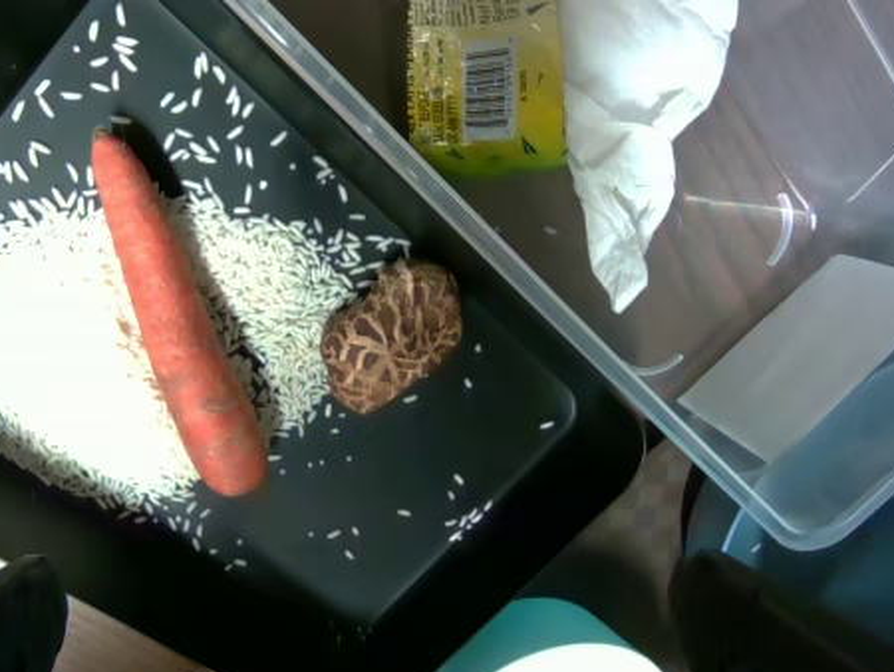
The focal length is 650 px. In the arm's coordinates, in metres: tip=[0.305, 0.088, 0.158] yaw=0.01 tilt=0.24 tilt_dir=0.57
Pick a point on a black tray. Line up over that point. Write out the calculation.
Black tray: at (328, 629)
Spot straight below the gripper: (280, 308)
Gap right in the image ≈ 0.017 m
Gap up in the image ≈ -0.159 m
Image right, in the arm's axes = (cos(yaw), sin(yaw)) = (cos(0.01), sin(0.01)) = (1.000, 0.010)
Image up, in the arm's axes = (-sin(yaw), cos(yaw)) = (-0.010, 1.000)
Move = gap right × image right + gap up × image up = 0.017 × (1.000, 0.010) + (-0.159) × (-0.010, 1.000) = (0.019, -0.159) m
New position = tip + move = (0.305, 0.088) + (0.019, -0.159) = (0.324, -0.071) m
Length of the move = √(0.019² + (-0.159)²) = 0.160 m
Lined up before the move (within 0.02 m)? 0.160 ≥ 0.02, so no
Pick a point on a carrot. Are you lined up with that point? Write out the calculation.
Carrot: at (213, 414)
Spot straight below the gripper: (280, 308)
Gap right in the image ≈ -0.027 m
Gap up in the image ≈ -0.031 m
Image right, in the arm's axes = (cos(yaw), sin(yaw)) = (cos(0.01), sin(0.01)) = (1.000, 0.010)
Image up, in the arm's axes = (-sin(yaw), cos(yaw)) = (-0.010, 1.000)
Move = gap right × image right + gap up × image up = -0.027 × (1.000, 0.010) + (-0.031) × (-0.010, 1.000) = (-0.027, -0.031) m
New position = tip + move = (0.305, 0.088) + (-0.027, -0.031) = (0.278, 0.057) m
Length of the move = √((-0.027)² + (-0.031)²) = 0.041 m
Lined up (within 0.02 m)? 0.041 ≥ 0.02, so no
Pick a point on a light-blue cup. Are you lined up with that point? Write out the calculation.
Light-blue cup: at (545, 665)
Spot straight below the gripper: (280, 308)
Gap right in the image ≈ 0.100 m
Gap up in the image ≈ -0.141 m
Image right, in the arm's axes = (cos(yaw), sin(yaw)) = (cos(0.01), sin(0.01)) = (1.000, 0.010)
Image up, in the arm's axes = (-sin(yaw), cos(yaw)) = (-0.010, 1.000)
Move = gap right × image right + gap up × image up = 0.100 × (1.000, 0.010) + (-0.141) × (-0.010, 1.000) = (0.101, -0.140) m
New position = tip + move = (0.305, 0.088) + (0.101, -0.140) = (0.406, -0.052) m
Length of the move = √(0.101² + (-0.140)²) = 0.173 m
Lined up (within 0.02 m)? 0.173 ≥ 0.02, so no
